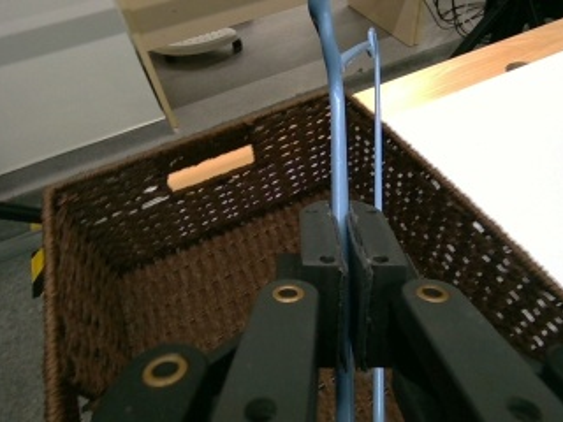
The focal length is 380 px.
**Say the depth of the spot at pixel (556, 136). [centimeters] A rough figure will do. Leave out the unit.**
44

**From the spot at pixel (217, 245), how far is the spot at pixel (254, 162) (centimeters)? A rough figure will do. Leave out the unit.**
9

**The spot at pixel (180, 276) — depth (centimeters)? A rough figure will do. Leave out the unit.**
37

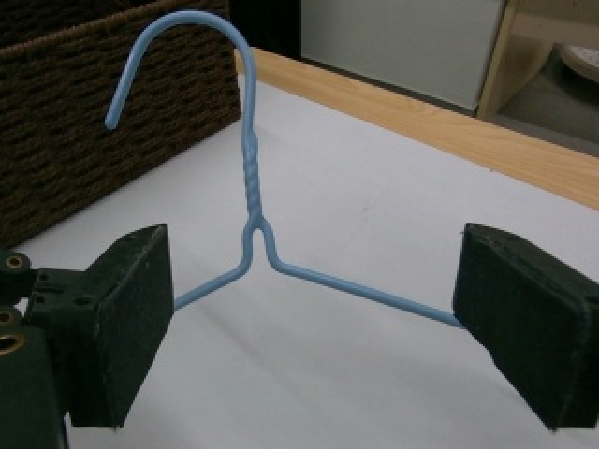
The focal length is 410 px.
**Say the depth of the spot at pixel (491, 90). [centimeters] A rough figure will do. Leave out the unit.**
132

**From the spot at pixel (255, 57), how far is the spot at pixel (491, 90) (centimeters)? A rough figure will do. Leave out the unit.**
104

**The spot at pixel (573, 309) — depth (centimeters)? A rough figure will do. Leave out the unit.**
7

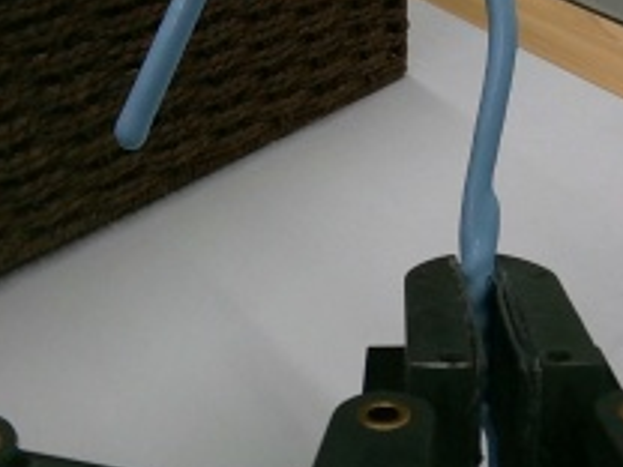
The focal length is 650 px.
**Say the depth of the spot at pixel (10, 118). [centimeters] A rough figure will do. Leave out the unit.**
24

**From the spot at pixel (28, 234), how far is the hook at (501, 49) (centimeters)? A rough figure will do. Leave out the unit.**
22

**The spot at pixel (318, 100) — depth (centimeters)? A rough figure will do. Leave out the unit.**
31

